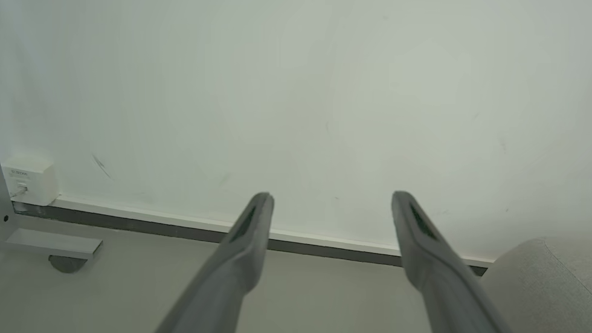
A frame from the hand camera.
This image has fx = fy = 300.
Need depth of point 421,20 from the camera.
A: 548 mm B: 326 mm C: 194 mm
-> A: 548 mm
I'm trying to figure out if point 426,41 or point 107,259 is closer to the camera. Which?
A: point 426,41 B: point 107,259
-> A: point 426,41
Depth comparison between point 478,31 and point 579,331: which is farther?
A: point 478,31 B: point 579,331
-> A: point 478,31
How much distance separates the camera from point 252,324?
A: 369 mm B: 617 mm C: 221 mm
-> B: 617 mm
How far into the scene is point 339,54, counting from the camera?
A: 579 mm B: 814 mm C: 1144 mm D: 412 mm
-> A: 579 mm
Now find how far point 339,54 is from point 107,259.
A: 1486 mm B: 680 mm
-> B: 680 mm
